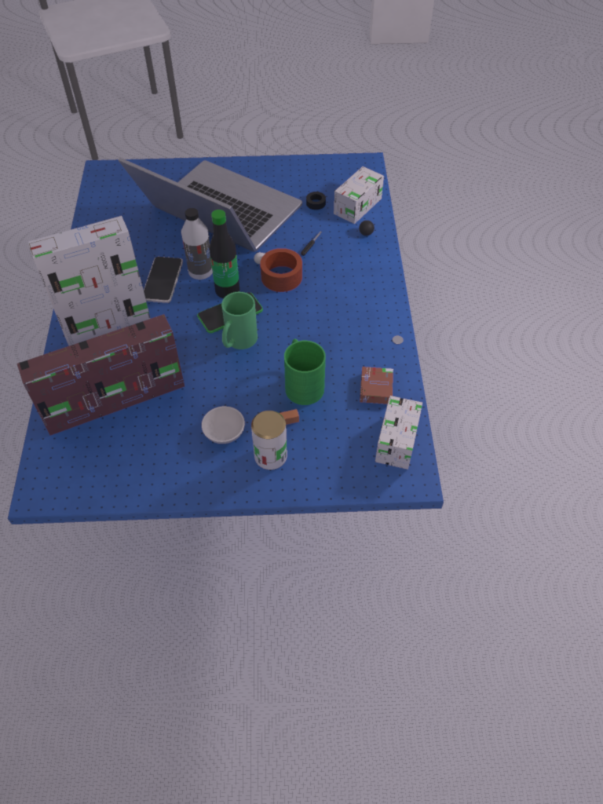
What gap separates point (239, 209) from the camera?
1909mm

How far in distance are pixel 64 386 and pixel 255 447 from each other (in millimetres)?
393

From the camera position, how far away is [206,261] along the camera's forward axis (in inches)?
68.41

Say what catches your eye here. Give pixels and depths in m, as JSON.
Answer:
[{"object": "bottle", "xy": [223, 257], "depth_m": 1.628}]

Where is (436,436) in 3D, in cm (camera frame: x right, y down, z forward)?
(42.3, 10.7, 225.7)

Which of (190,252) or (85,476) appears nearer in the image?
(85,476)

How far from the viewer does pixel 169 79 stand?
2.95m

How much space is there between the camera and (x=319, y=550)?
2034mm

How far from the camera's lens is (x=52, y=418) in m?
1.47

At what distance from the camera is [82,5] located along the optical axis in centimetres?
292.8

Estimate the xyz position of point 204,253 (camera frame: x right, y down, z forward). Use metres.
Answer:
(-0.230, -0.351, 1.718)

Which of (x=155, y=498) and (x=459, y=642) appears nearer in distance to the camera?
(x=155, y=498)

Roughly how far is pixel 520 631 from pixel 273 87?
2663 millimetres

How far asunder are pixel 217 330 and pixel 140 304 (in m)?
0.18

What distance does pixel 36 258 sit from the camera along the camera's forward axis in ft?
4.68

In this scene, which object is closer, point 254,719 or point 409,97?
point 254,719

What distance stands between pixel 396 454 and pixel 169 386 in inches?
20.02

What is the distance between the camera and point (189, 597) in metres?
1.96
